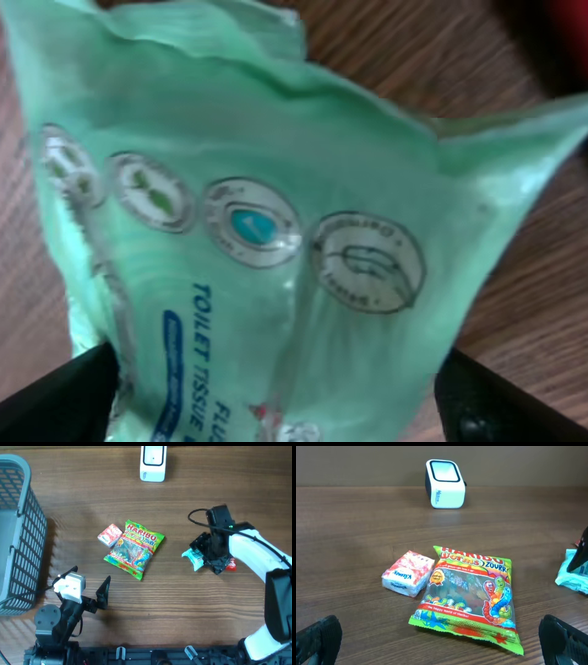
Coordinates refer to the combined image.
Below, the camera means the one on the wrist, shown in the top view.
Question: What's the 3D distance pixel (59, 340) to the pack @ (255, 221)?
Options: 9.0 centimeters | 6.0 centimeters
Answer: 9.0 centimeters

Question: i need the depth for the pack @ (255, 221)
Options: 1.9 centimeters | 12.9 centimeters | 6.8 centimeters | 3.6 centimeters
Answer: 6.8 centimeters

Question: What's the camera depth reading for pixel (532, 335)?
Options: 4.6 centimeters | 9.3 centimeters
Answer: 9.3 centimeters

Question: What's the camera's distance to pixel (188, 211)?
Options: 2.2 centimeters | 1.2 centimeters | 3.9 centimeters | 6.9 centimeters
Answer: 6.9 centimeters

Question: Where along the depth axis is pixel (169, 17), counting from the camera?
Options: 10.6 centimeters | 26.9 centimeters | 6.7 centimeters | 16.9 centimeters
Answer: 6.7 centimeters

Question: Depth reading at pixel (59, 340)?
Options: 21.9 centimeters | 11.8 centimeters | 76.0 centimeters | 40.8 centimeters
Answer: 11.8 centimeters

Question: Give me the direct distance from pixel (546, 253) to pixel (169, 17).
Options: 35.0 centimeters | 17.4 centimeters | 70.5 centimeters | 8.6 centimeters
Answer: 8.6 centimeters

